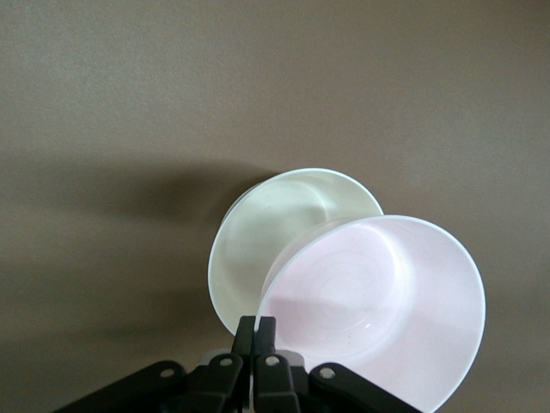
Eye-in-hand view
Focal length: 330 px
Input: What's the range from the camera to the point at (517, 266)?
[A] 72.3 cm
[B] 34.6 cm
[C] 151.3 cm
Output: [B]
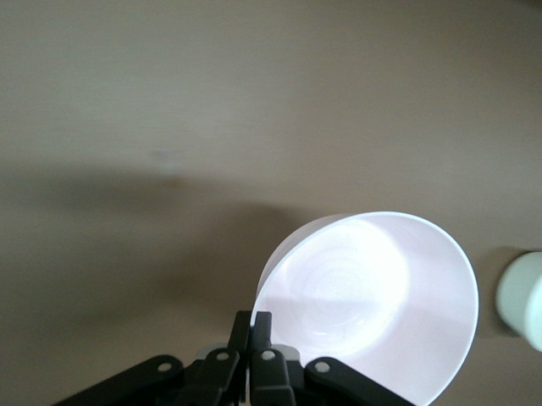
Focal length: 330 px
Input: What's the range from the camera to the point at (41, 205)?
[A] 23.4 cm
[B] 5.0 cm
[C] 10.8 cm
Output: [A]
